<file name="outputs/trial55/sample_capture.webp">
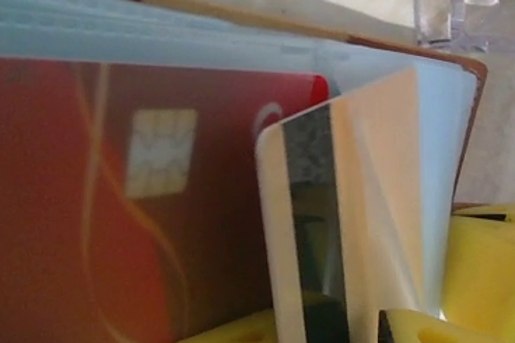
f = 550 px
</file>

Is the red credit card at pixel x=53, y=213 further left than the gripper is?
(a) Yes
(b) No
a
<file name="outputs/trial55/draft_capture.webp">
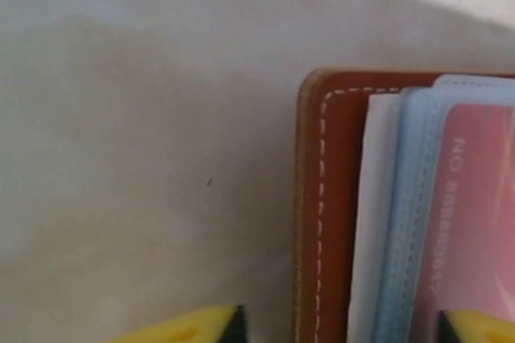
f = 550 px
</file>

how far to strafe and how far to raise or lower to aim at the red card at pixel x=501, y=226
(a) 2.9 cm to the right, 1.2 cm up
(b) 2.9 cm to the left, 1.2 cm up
a
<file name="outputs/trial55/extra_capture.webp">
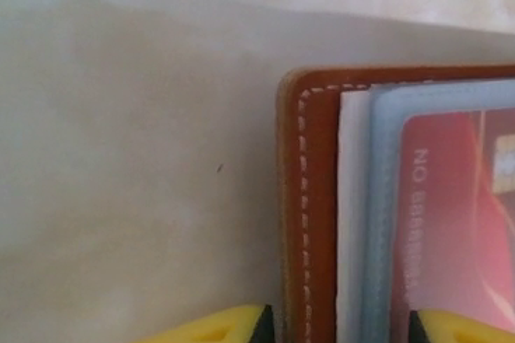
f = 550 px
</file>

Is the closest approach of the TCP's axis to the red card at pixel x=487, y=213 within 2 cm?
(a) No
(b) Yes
a
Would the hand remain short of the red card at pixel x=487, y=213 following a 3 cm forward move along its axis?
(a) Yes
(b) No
b
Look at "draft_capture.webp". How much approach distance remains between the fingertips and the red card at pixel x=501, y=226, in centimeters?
1.4 cm
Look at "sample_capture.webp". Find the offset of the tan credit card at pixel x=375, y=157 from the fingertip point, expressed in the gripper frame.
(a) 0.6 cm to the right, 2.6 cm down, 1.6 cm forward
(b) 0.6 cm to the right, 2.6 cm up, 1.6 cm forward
b
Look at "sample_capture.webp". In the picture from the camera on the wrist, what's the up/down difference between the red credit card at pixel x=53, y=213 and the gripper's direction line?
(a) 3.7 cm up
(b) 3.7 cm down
a
